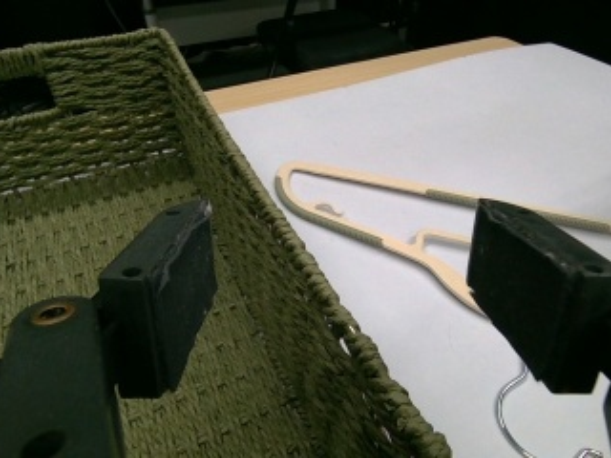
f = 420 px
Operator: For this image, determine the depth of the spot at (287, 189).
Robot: I'd estimate 371 millimeters.
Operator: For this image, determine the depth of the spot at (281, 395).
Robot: I'd estimate 232 millimeters.
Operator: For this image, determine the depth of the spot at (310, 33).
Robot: I'd estimate 1257 millimeters.
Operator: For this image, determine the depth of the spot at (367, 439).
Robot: I'd estimate 139 millimeters.
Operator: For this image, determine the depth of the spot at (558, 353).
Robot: I'd estimate 74 millimeters.
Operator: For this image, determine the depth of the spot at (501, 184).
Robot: I'd estimate 387 millimeters.
